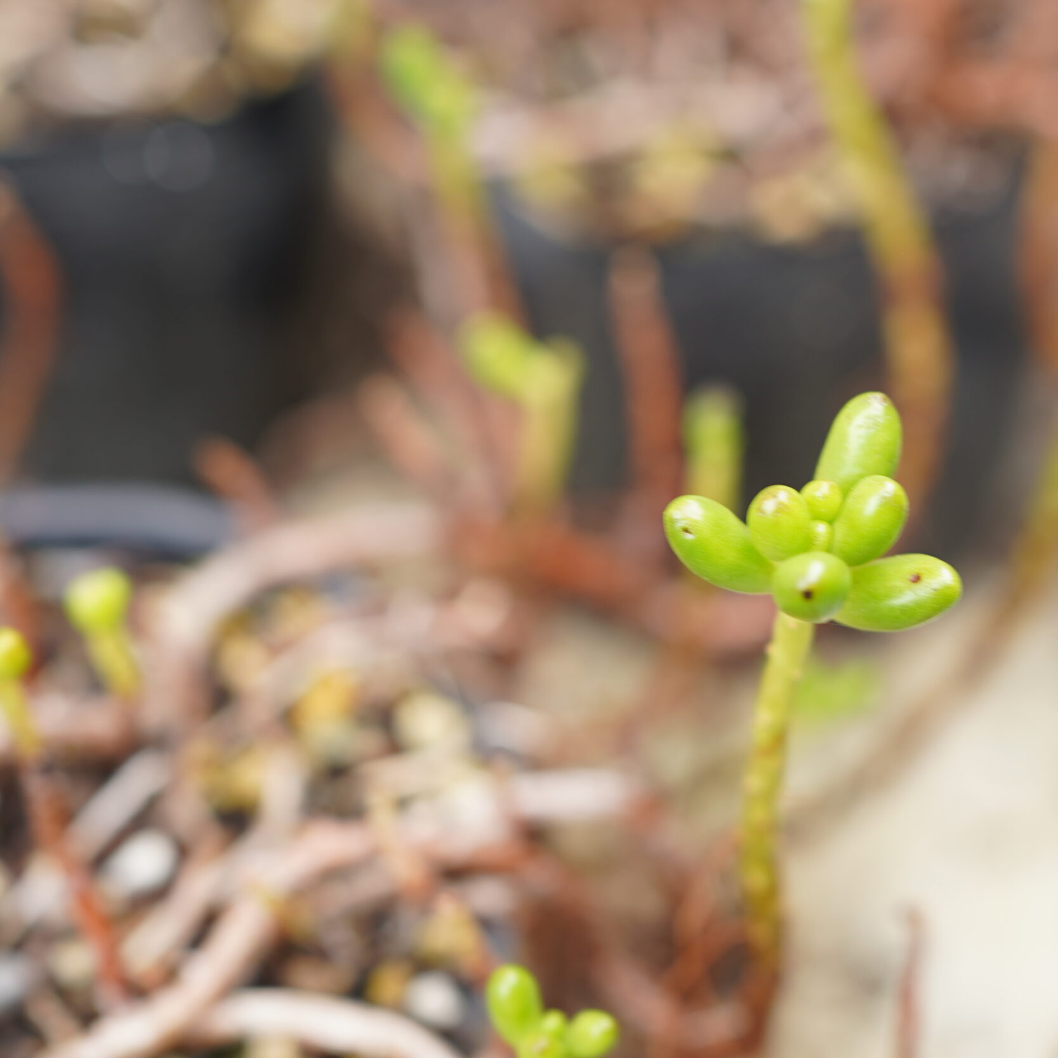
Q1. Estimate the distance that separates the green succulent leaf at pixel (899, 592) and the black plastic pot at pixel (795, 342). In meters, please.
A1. 0.178 m.

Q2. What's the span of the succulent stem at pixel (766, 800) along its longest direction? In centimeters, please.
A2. 3.4 cm.

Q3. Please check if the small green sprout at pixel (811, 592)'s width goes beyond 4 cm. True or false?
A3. False.

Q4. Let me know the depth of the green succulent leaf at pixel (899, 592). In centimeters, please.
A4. 16.2 cm.

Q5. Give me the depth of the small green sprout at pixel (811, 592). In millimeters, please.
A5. 157 mm.

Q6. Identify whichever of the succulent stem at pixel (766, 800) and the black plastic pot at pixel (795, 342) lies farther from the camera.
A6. The black plastic pot.

